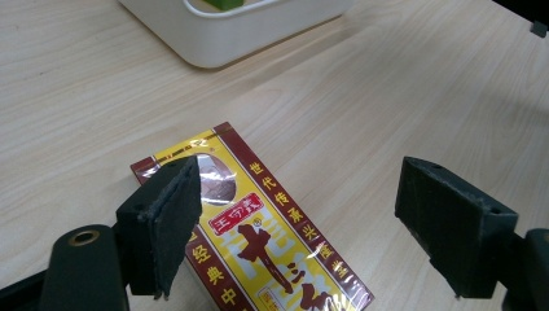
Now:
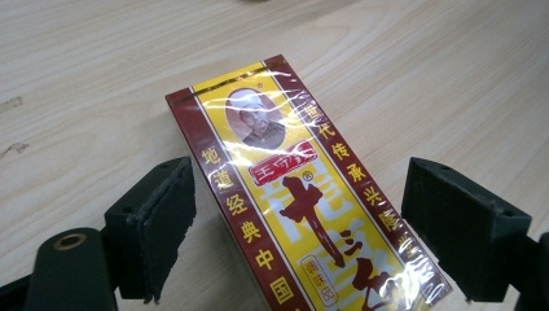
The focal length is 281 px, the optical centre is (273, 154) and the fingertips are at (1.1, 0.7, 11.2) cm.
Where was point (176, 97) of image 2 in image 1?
[141, 166]
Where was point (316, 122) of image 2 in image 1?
[260, 176]
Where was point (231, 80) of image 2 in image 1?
[187, 148]
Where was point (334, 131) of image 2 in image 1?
[275, 183]
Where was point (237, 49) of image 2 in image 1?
[188, 114]
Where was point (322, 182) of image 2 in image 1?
[269, 226]
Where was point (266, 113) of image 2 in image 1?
[219, 173]
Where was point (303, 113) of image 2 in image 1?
[249, 170]
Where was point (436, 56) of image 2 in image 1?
[352, 109]
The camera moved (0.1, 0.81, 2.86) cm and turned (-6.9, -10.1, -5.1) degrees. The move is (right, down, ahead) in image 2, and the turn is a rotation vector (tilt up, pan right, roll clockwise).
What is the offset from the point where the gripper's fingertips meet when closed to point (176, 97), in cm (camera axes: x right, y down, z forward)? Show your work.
Same point in image 1: (141, 166)
Lens distortion: small
Corrected for the turn = (141, 166) rotated by (6.9, 10.1, 5.1) degrees = (198, 123)
Disparity in y = 123 − 97 = 26 px
Pixels from centre = 123 − 154 = -31 px
Depth = (focal length × move down − pixels from centre × move ahead) ÷ disparity = (281 × 0.81 − (-31) × 2.86) ÷ 26 = (227.61 − (-88.66)) ÷ 26 = 316.27 ÷ 26 = 12.2 cm
Right of the camera = (x − centre x) × depth ÷ focal length = (176 − 273) × 12.2 ÷ 281 = -4.2 cm
Down from the camera = (y − centre y) × depth ÷ focal length = (97 − 154) × 12.2 ÷ 281 = -2.5 cm
From the fingertips = (right, down, depth) − fingertips = (-4.2, -2.5, 12.2) − (1.1, 0.7, 11.2) = (-5.3, -3.2, 1.0) cm
Between the fingers? no
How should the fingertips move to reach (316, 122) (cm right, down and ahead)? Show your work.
Same point in image 1: (260, 176)
Lens distortion: small
Corrected for the turn = (260, 176) rotated by (6.9, 10.1, 5.1) degrees = (309, 143)
Disparity in y = 143 − 122 = 21 px
Pixels from centre = 143 − 154 = -11 px
Depth = (focal length × move down − pixels from centre × move ahead) ÷ disparity = (281 × 0.81 − (-11) × 2.86) ÷ 21 = (227.61 − (-31.46)) ÷ 21 = 259.07 ÷ 21 = 12.3 cm
Right of the camera = (x − centre x) × depth ÷ focal length = (316 − 273) × 12.3 ÷ 281 = 1.9 cm
Down from the camera = (y − centre y) × depth ÷ focal length = (122 − 154) × 12.3 ÷ 281 = -1.4 cm
From the fingertips = (right, down, depth) − fingertips = (1.9, -1.4, 12.3) − (1.1, 0.7, 11.2) = (0.8, -2.1, 1.1) cm
Between the fingers? no
